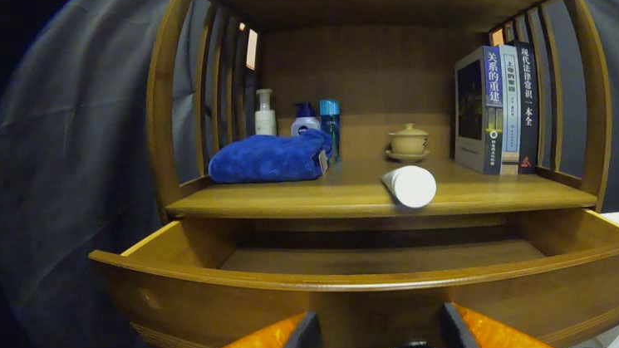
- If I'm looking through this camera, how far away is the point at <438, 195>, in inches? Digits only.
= 11.8
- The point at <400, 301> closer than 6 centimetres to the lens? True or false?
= False
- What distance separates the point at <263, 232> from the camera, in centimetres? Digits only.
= 54.1
